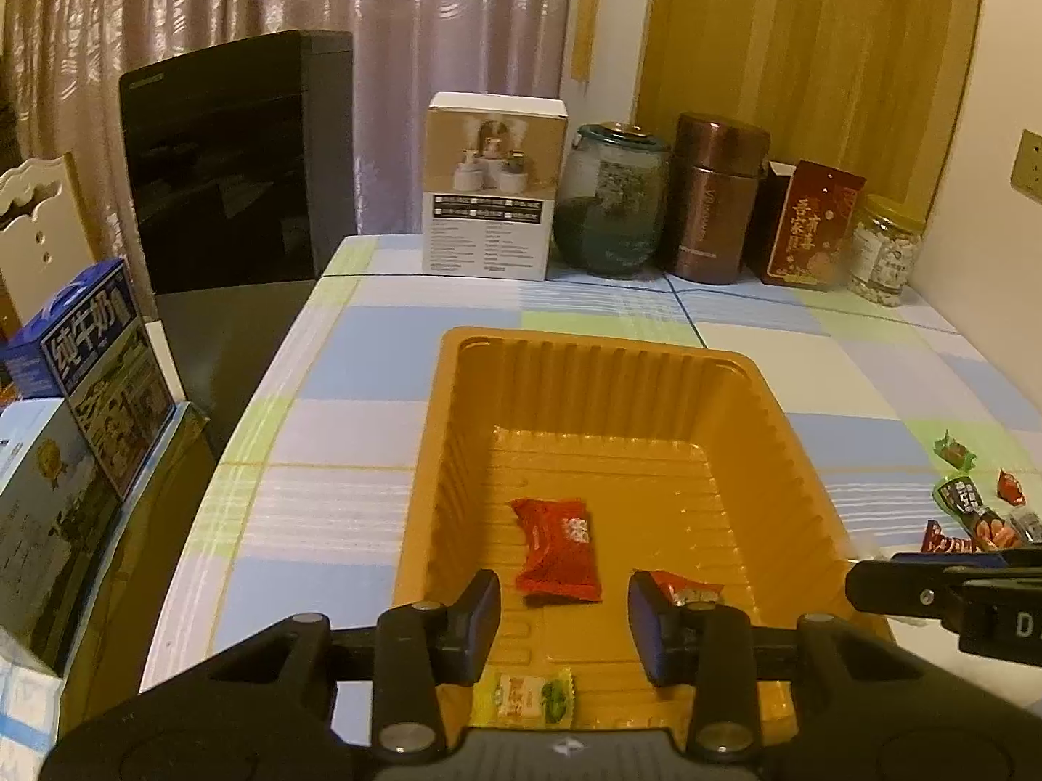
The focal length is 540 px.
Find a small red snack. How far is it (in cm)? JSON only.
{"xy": [558, 562], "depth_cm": 27.0}
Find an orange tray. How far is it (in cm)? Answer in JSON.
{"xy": [683, 458], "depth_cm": 37.6}
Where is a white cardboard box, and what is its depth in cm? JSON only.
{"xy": [494, 149], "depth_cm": 45.5}
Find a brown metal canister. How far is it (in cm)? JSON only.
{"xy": [716, 166], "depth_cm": 52.3}
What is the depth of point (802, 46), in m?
0.493
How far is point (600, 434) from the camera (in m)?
0.378
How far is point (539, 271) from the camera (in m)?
0.550
